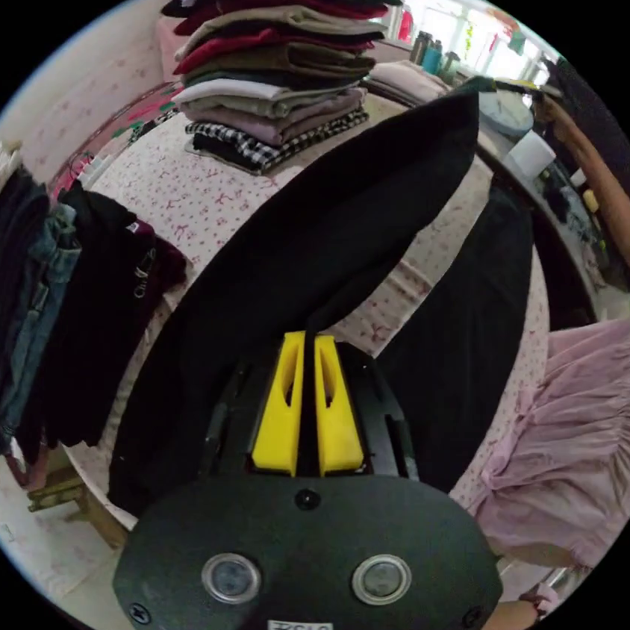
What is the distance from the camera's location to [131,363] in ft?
0.872

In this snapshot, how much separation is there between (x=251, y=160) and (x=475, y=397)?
23.20 inches

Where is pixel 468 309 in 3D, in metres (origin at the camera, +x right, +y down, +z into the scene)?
(0.263, -0.016, 0.309)

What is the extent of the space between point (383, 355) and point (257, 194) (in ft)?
1.163

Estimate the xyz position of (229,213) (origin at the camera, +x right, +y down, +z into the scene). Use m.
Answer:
(-0.152, -0.188, 0.342)

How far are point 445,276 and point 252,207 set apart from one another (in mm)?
358

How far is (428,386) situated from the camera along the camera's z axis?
276mm

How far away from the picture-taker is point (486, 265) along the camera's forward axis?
331 millimetres

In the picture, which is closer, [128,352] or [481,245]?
[128,352]

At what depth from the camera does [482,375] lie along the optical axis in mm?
287

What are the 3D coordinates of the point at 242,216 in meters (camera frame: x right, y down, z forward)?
(-0.127, -0.178, 0.341)

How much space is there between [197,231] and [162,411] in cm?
31.4

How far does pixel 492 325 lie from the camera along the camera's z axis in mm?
307

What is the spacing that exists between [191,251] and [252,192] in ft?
0.517

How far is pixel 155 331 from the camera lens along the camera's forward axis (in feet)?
0.925

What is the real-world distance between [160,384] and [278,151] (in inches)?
18.24

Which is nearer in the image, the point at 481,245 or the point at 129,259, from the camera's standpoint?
the point at 129,259

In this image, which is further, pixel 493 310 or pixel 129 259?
pixel 493 310

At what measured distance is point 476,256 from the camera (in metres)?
0.336

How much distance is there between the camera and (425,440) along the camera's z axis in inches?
10.14

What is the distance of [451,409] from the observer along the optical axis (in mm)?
271
